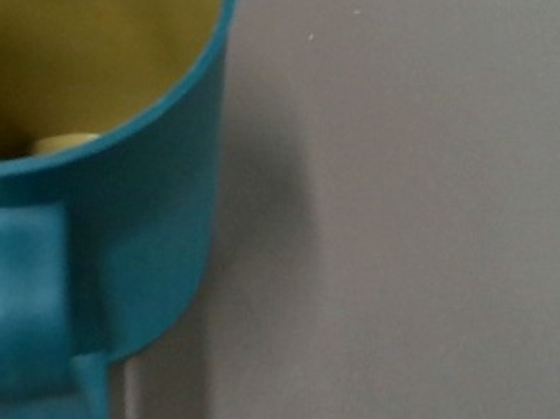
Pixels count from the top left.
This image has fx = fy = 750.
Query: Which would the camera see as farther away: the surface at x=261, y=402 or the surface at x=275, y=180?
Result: surface at x=275, y=180
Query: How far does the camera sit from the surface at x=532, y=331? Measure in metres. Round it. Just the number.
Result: 0.20
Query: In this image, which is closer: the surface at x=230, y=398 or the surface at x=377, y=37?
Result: surface at x=230, y=398
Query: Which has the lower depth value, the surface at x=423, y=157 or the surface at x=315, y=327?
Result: surface at x=315, y=327
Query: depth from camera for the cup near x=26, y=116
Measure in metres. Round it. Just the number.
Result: 0.20
